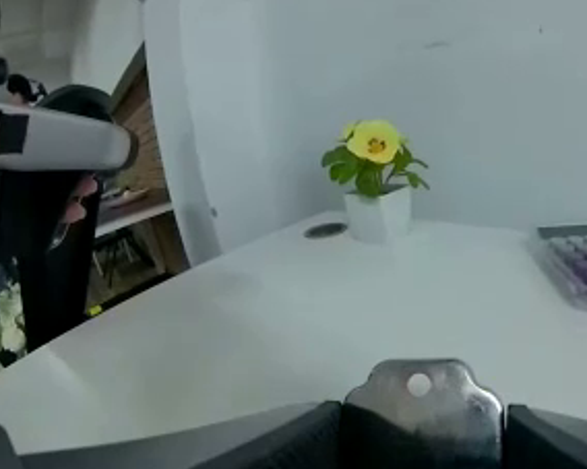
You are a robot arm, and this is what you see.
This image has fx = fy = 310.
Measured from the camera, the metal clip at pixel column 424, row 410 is 9 centimetres away.
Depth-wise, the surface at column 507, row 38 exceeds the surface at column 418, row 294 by 8 centimetres.
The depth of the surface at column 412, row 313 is 24 centimetres.
